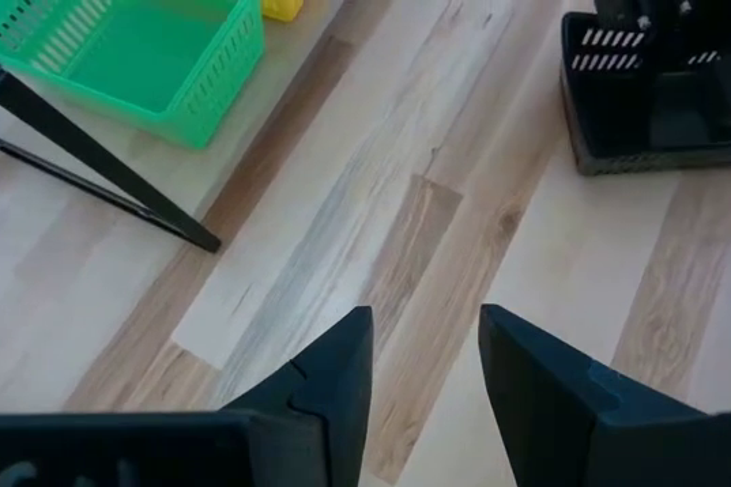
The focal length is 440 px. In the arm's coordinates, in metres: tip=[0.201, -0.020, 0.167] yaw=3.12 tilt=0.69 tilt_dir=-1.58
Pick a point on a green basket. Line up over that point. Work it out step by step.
Green basket: pixel (151, 59)
Going straight down, the gripper lands at: (405, 374)
Gap right in the image ≈ -0.186 m
Gap up in the image ≈ 0.225 m
Image right, in the arm's axes = (cos(yaw), sin(yaw)) = (cos(3.12), sin(3.12)) = (-1.000, 0.022)
Image up, in the arm's axes = (-sin(yaw), cos(yaw)) = (-0.022, -1.000)
Move = gap right * image right + gap up * image up = -0.186 * (-1.000, 0.022) + 0.225 * (-0.022, -1.000) = (0.181, -0.229) m
Goal = tip + move = (0.201, -0.020) + (0.181, -0.229) = (0.382, -0.249) m
Distance to move = sqrt(0.181^2 + (-0.229)^2) = 0.292 m
Already lined up (within 0.02 m)? 0.292 >= 0.02, so no
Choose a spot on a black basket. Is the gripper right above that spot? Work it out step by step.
Black basket: pixel (607, 97)
Going straight down, the gripper lands at: (405, 374)
Gap right in the image ≈ 0.146 m
Gap up in the image ≈ 0.186 m
Image right, in the arm's axes = (cos(yaw), sin(yaw)) = (cos(3.12), sin(3.12)) = (-1.000, 0.022)
Image up, in the arm's axes = (-sin(yaw), cos(yaw)) = (-0.022, -1.000)
Move = gap right * image right + gap up * image up = 0.146 * (-1.000, 0.022) + 0.186 * (-0.022, -1.000) = (-0.150, -0.183) m
Goal = tip + move = (0.201, -0.020) + (-0.150, -0.183) = (0.051, -0.203) m
Distance to move = sqrt((-0.150)^2 + (-0.183)^2) = 0.237 m
Lined up (within 0.02 m)? 0.237 >= 0.02, so no
